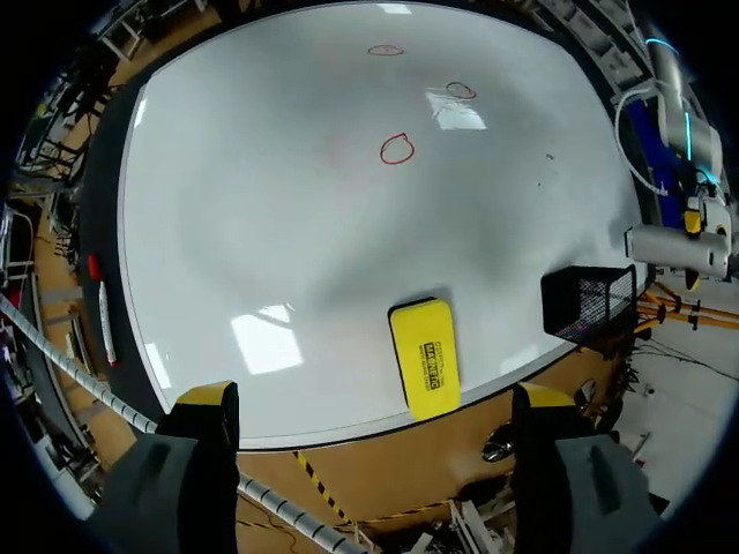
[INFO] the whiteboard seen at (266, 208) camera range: 19.7 centimeters
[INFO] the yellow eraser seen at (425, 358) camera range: 19.3 centimeters
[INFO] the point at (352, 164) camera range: 20.2 centimeters
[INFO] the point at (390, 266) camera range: 21.2 centimeters
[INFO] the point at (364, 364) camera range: 21.6 centimeters
